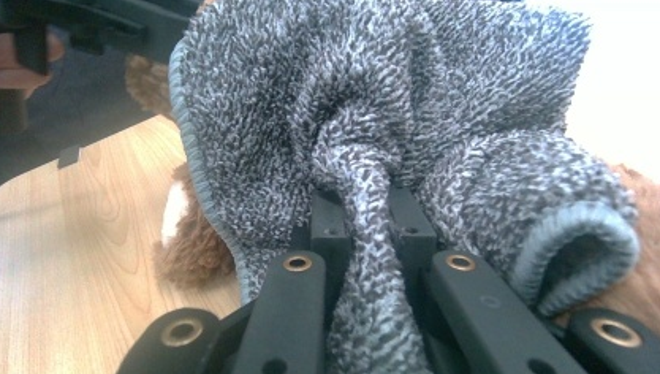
How far off is the spot at <504, 22> from whoever took this picture (m)?
Around 0.097 m
I'm trying to tell which is farther from the camera, the spot at <605, 51> or the spot at <361, 301>.
The spot at <605, 51>
What distance is the grey cloth at <405, 102> from the camera at (m)?
Around 0.093 m
